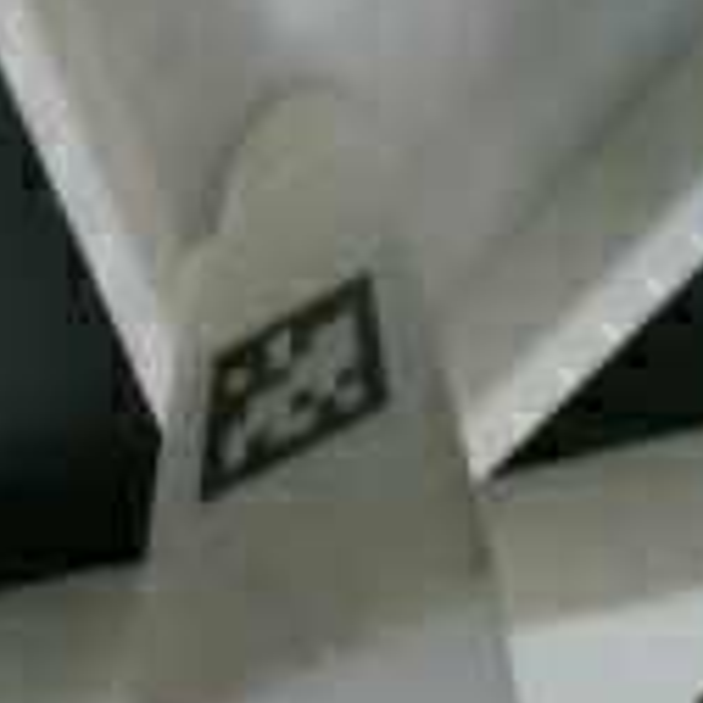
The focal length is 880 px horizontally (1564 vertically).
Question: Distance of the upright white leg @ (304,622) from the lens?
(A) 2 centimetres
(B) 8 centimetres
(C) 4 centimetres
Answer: (B)

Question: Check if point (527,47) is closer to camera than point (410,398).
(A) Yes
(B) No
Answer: (B)

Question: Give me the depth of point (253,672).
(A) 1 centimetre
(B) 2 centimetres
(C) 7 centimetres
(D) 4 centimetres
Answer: (C)

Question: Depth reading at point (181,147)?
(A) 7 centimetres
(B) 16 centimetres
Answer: (B)

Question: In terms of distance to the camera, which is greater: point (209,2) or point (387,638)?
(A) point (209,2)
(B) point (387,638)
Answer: (A)

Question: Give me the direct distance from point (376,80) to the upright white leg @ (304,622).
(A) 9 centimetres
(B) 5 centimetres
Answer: (A)

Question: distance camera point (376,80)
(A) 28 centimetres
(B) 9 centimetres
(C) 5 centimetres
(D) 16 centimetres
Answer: (D)

